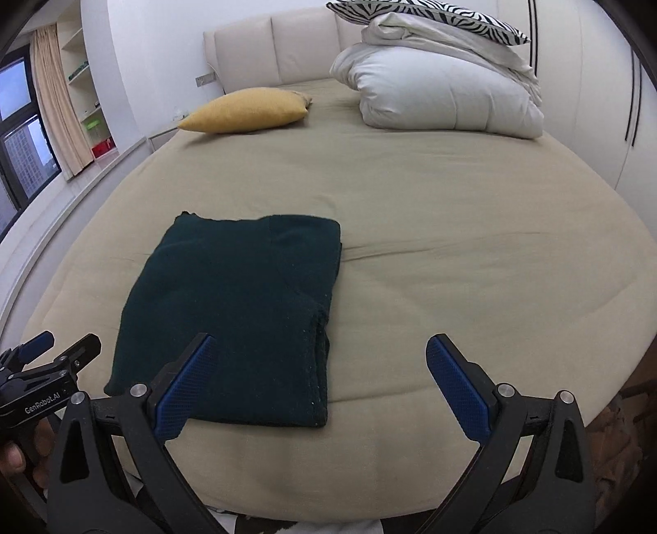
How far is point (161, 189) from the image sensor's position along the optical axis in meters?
0.522

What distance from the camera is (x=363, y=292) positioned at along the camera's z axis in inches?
10.67

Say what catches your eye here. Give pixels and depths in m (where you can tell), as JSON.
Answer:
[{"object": "white duvet", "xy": [443, 92]}, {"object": "bed", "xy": [451, 229], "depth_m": 0.319}]

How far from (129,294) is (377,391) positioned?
0.373m

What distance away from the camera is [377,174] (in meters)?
0.432

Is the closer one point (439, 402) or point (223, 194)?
point (439, 402)

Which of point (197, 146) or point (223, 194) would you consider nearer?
point (223, 194)

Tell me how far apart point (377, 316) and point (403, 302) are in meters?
0.033

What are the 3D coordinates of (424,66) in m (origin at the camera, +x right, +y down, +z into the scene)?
(0.270, -0.522, 0.467)

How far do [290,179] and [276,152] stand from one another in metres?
0.151

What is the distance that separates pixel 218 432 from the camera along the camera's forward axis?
18.4 centimetres

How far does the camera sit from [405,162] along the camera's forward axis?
45.8 centimetres

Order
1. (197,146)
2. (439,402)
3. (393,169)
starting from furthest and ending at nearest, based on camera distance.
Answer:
(197,146) → (393,169) → (439,402)

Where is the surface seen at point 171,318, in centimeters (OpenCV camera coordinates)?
(-17.5, 6.3, 25.2)

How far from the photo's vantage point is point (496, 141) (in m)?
0.515

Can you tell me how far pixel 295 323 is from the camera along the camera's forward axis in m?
0.237

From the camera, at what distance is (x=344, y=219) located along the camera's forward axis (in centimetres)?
35.3

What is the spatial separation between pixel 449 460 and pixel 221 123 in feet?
3.075
